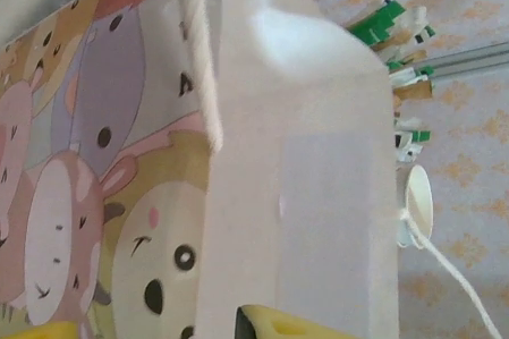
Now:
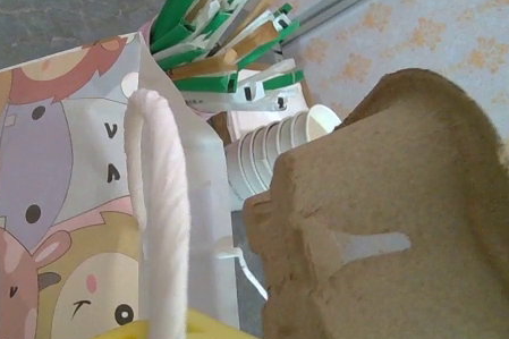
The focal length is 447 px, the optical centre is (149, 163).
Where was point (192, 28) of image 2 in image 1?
hidden
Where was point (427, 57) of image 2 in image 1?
[495, 147]
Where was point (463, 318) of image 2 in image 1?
out of view
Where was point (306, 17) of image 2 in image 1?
hidden
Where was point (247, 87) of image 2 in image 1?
[398, 135]
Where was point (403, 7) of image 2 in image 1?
[485, 94]
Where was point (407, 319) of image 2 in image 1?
out of view
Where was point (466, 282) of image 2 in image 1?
out of view
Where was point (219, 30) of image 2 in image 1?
hidden
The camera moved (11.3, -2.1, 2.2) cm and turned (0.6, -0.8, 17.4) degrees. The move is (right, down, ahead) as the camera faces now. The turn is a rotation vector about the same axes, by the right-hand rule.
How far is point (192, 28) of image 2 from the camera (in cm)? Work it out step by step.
In image 1: hidden, so can't triangulate
Estimated depth ≈ 31.5 cm
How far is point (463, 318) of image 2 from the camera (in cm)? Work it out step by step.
In image 1: out of view, so can't triangulate
Estimated depth ≈ 10.0 cm
